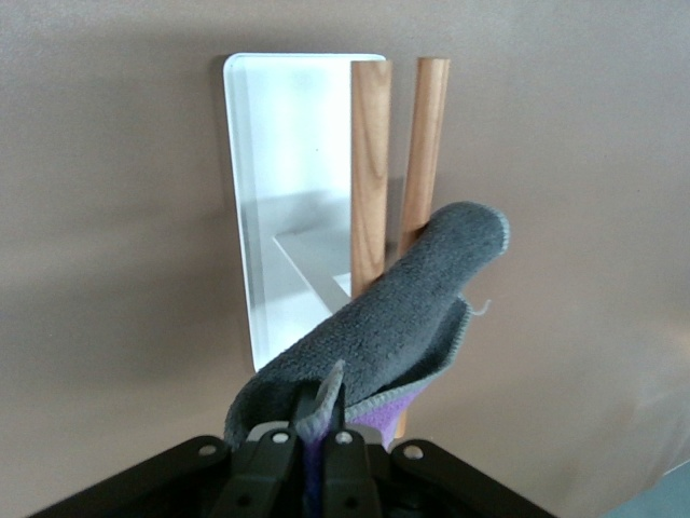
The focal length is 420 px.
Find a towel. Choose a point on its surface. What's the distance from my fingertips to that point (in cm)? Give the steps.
Where the fingertips would meet: pixel (322, 421), depth ≈ 16.4 cm
Towel: pixel (388, 324), depth ≈ 17.5 cm
Ahead = object depth − fingertip depth = 17.5 − 16.4 = 1.1 cm
Right of the fingertips ≈ 2.7 cm
Down from the fingertips ≈ -3.7 cm
Distance = √(ahead² + right² + down²) = √(1.1² + 2.7² + (-3.7)²) = 4.7 cm
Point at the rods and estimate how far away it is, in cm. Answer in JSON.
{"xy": [371, 151], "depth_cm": 16.2}
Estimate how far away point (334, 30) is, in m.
0.259
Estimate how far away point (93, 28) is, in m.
0.213
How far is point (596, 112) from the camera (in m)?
0.376
